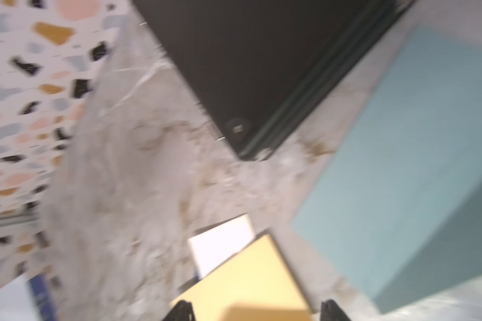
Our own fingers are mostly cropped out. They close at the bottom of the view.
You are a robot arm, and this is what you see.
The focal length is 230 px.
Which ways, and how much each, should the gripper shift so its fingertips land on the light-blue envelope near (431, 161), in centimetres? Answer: Right by 15.0 centimetres, up by 1.2 centimetres, forward by 12.5 centimetres.
